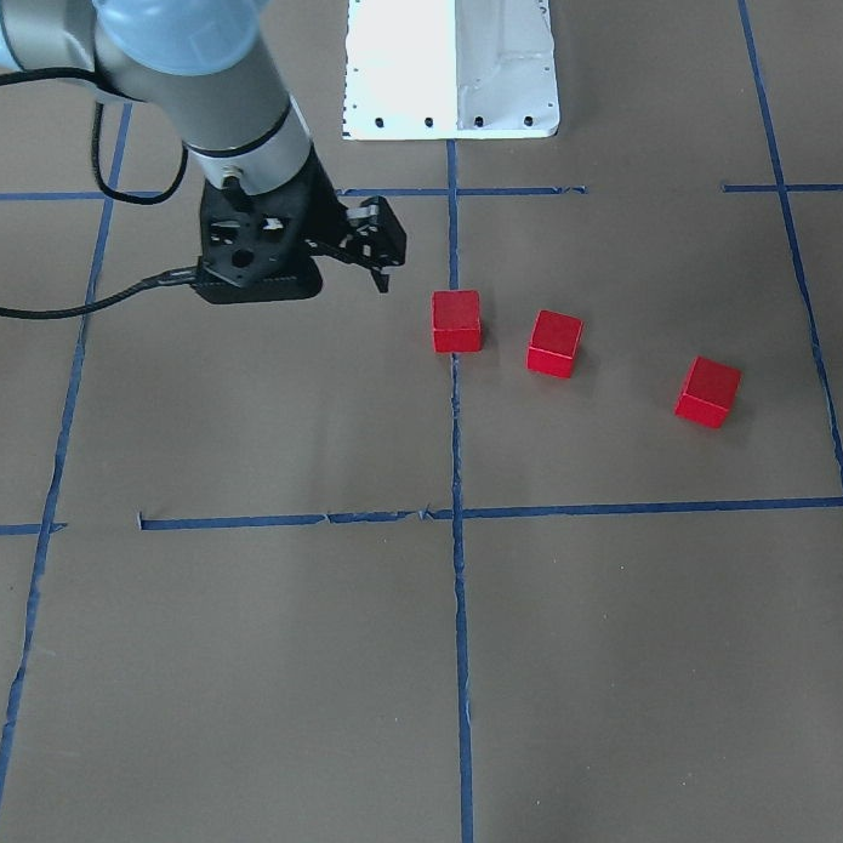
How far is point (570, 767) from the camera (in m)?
0.74
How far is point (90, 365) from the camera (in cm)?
88.4
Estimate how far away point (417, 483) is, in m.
0.85
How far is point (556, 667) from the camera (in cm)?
78.1
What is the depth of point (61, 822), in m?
0.71
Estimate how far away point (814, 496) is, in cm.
85.8
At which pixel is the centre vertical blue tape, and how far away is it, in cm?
(463, 671), 77.6 cm
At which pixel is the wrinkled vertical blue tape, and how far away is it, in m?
(790, 232), 0.997 m
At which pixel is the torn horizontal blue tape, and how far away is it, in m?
(233, 522), 0.820 m
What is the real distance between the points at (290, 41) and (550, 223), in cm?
42.9
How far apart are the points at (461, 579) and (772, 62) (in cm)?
79.6
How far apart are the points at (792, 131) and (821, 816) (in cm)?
78.8
